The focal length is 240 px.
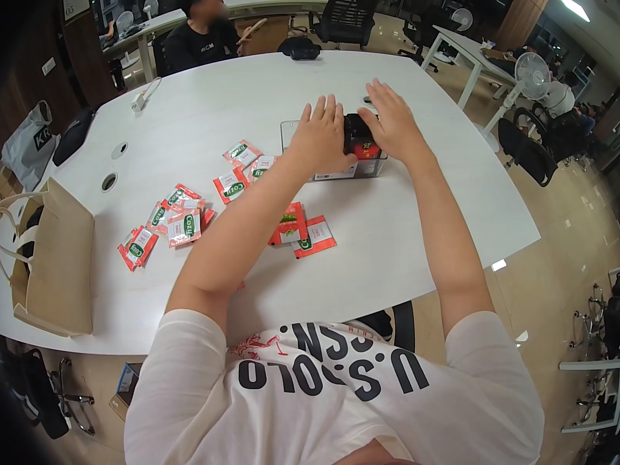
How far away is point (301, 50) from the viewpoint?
68.6 cm

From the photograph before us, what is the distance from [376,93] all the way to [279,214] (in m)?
0.28

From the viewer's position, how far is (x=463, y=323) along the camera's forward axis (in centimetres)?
26.2

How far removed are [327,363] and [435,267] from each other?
0.23 meters

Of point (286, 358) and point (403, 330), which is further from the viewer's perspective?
point (403, 330)

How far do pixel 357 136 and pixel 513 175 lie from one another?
174.2 centimetres

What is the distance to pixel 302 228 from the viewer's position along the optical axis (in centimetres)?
42.5

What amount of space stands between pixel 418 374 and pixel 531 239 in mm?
582

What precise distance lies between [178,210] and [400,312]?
53.0 cm

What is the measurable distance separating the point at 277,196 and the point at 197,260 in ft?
0.45

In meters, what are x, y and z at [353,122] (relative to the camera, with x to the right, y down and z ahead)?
(0.080, -0.215, 0.426)

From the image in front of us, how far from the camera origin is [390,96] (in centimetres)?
36.7

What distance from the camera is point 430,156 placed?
0.34 m

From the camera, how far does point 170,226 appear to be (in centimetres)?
40.2

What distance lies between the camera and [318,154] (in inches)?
13.06

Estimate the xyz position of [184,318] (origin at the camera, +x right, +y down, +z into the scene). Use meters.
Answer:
(-0.147, 0.098, 0.234)

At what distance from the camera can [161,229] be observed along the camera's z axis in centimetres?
41.1

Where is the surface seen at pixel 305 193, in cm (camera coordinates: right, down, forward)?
(-0.9, -8.0, 48.4)

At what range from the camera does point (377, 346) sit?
0.29 meters
